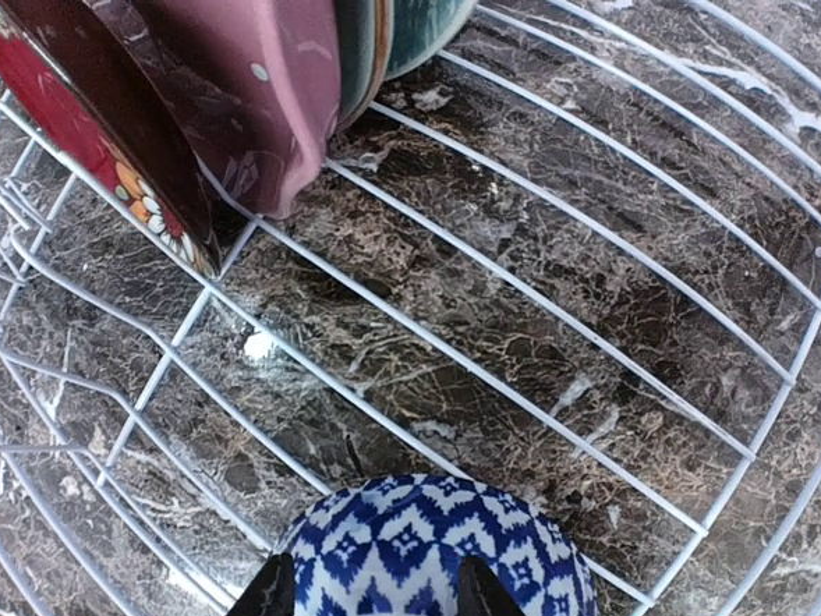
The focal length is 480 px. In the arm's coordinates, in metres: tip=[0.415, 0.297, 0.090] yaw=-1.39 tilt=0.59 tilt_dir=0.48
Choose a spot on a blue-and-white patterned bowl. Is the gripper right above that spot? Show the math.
Blue-and-white patterned bowl: at (377, 549)
Spot straight below the gripper: (386, 560)
Offset right in the image ≈ -0.003 m
Offset up in the image ≈ 0.002 m
Image right, in the arm's axes = (cos(yaw), sin(yaw)) = (cos(-1.39), sin(-1.39)) = (0.180, -0.984)
Image up, in the arm's axes = (-sin(yaw), cos(yaw)) = (0.984, 0.180)
Move = offset right × image right + offset up × image up = -0.003 × (0.180, -0.984) + 0.002 × (0.984, 0.180) = (0.001, 0.003) m
Target = tip + move = (0.415, 0.297) + (0.001, 0.003) = (0.416, 0.300) m
Length of the move = √(0.001² + 0.003²) = 0.003 m
Lined up (within 0.02 m)? 0.003 < 0.02, so yes
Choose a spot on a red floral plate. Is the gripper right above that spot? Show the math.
Red floral plate: at (60, 62)
Spot straight below the gripper: (386, 560)
Offset right in the image ≈ -0.049 m
Offset up in the image ≈ 0.099 m
Image right, in the arm's axes = (cos(yaw), sin(yaw)) = (cos(-1.39), sin(-1.39)) = (0.180, -0.984)
Image up, in the arm's axes = (-sin(yaw), cos(yaw)) = (0.984, 0.180)
Move = offset right × image right + offset up × image up = -0.049 × (0.180, -0.984) + 0.099 × (0.984, 0.180) = (0.089, 0.066) m
Target = tip + move = (0.415, 0.297) + (0.089, 0.066) = (0.504, 0.363) m
Length of the move = √(0.089² + 0.066²) = 0.111 m
Lined up (within 0.02 m)? 0.111 ≥ 0.02, so no
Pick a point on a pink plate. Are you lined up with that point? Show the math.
Pink plate: at (246, 73)
Spot straight below the gripper: (386, 560)
Offset right in the image ≈ -0.036 m
Offset up in the image ≈ 0.127 m
Image right, in the arm's axes = (cos(yaw), sin(yaw)) = (cos(-1.39), sin(-1.39)) = (0.180, -0.984)
Image up, in the arm's axes = (-sin(yaw), cos(yaw)) = (0.984, 0.180)
Move = offset right × image right + offset up × image up = -0.036 × (0.180, -0.984) + 0.127 × (0.984, 0.180) = (0.118, 0.058) m
Target = tip + move = (0.415, 0.297) + (0.118, 0.058) = (0.533, 0.355) m
Length of the move = √(0.118² + 0.058²) = 0.131 m
Lined up (within 0.02 m)? 0.131 ≥ 0.02, so no
